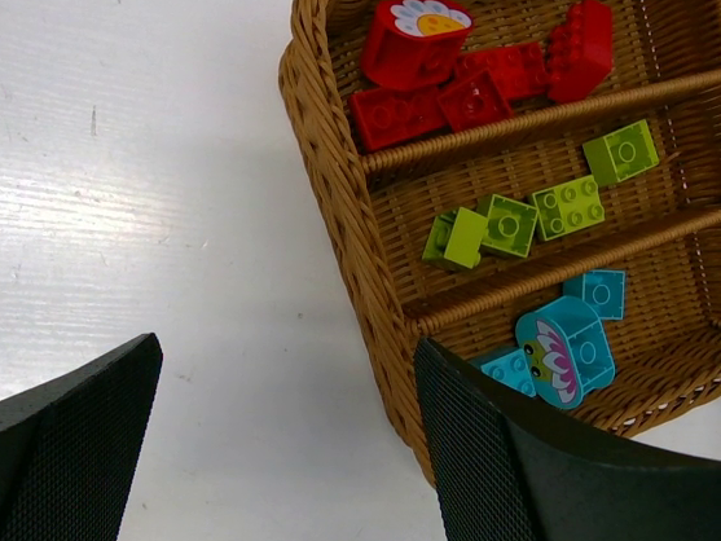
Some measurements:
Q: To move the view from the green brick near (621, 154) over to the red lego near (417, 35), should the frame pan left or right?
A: left
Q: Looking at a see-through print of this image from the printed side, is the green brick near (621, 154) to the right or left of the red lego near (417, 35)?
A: right
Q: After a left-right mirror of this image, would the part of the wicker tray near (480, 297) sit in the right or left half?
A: left
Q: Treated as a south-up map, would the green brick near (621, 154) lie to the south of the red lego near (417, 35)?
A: no
